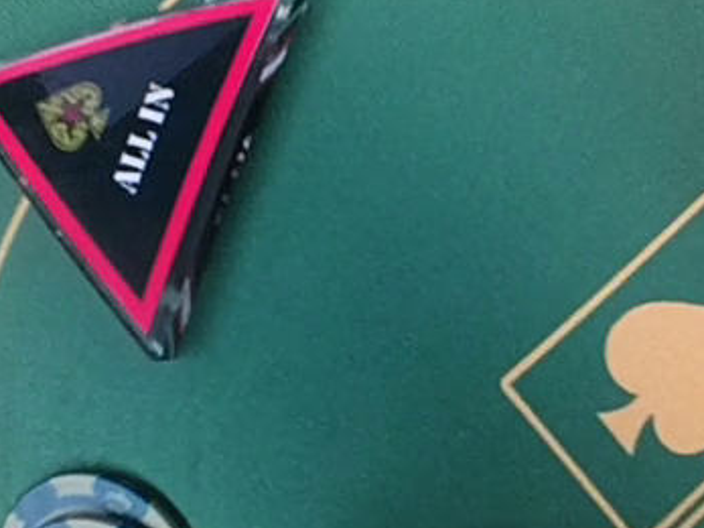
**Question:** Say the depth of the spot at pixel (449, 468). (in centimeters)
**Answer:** About 11.4 cm

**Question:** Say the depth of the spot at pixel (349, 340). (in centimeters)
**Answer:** About 11.7 cm

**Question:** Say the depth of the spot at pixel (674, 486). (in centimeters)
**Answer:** About 11.3 cm

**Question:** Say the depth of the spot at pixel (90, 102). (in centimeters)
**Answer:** About 11.2 cm

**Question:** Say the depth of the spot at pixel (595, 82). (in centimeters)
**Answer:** About 12.0 cm

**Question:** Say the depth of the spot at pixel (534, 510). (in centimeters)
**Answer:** About 11.3 cm

